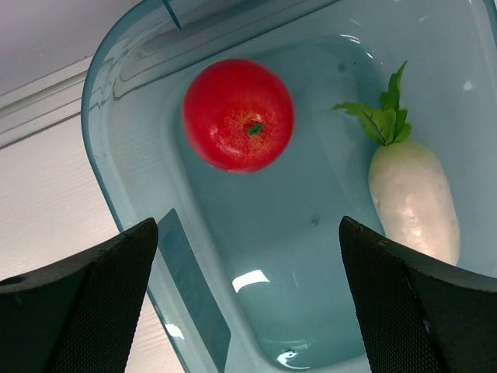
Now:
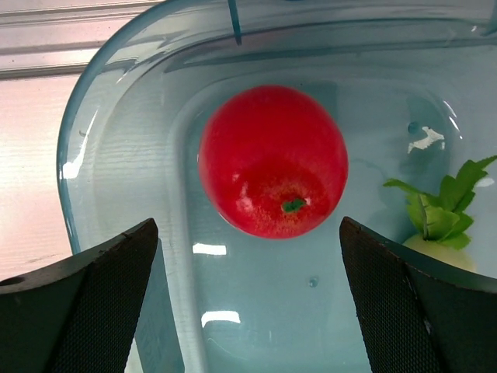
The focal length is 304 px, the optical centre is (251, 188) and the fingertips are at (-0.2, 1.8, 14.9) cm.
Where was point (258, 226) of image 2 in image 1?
[236, 154]
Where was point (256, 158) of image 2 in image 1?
[218, 106]
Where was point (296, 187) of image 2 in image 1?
[251, 115]
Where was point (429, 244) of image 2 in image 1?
[388, 148]
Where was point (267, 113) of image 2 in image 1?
[216, 75]
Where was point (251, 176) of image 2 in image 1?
[217, 118]
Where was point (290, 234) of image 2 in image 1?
[263, 156]
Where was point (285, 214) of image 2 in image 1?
[252, 139]
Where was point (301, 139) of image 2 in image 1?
[243, 81]
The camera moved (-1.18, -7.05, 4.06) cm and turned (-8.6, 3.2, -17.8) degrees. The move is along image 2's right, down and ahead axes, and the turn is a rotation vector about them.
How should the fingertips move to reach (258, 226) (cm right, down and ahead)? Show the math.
Match in image 1: (236, 154)
Lens distortion: small
Without the rotation = (236, 154) rotated by (8.6, -3.2, 17.8) degrees = (237, 101)
Shift in y = 101 − 226 = -125 px
Pixels from centre = 101 − 188 = -87 px
Depth = (focal length × move down − pixels from centre × move ahead) / shift = (304 × (-7.05) − (-87) × 4.06) / (-125) = (-2143.2 − (-353.22)) / (-125) = -1789.98 / (-125) = 14.3 cm
Right of the camera = (x − centre x) × depth / focal length = (258 − 251) × 14.3 / 304 = 0.3 cm
Down from the camera = (y − centre y) × depth / focal length = (226 − 188) × 14.3 / 304 = 1.8 cm
Offset = (right, down, depth) − fingertips = (0.3, 1.8, 14.3) − (-0.2, 1.8, 14.9) = (0.5, 0.0, -0.6) cm
Is that point where the fingertips would close? yes
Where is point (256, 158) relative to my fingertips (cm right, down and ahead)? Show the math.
Match in image 1: (218, 106)
Lens distortion: small
Without the rotation = (218, 106) rotated by (8.6, -3.2, 17.8) degrees = (234, 45)
Shift in y = 45 − 158 = -113 px
Pixels from centre = 45 − 188 = -143 px
Depth = (focal length × move down − pixels from centre × move ahead) / shift = (304 × (-7.05) − (-143) × 4.06) / (-113) = (-2143.2 − (-580.58)) / (-113) = -1562.62 / (-113) = 13.8 cm
Right of the camera = (x − centre x) × depth / focal length = (256 − 251) × 13.8 / 304 = 0.2 cm
Down from the camera = (y − centre y) × depth / focal length = (158 − 188) × 13.8 / 304 = -1.4 cm
Offset = (right, down, depth) − fingertips = (0.2, -1.4, 13.8) − (-0.2, 1.8, 14.9) = (0.4, -3.2, -1.1) cm
Is that point where the fingertips would close? no
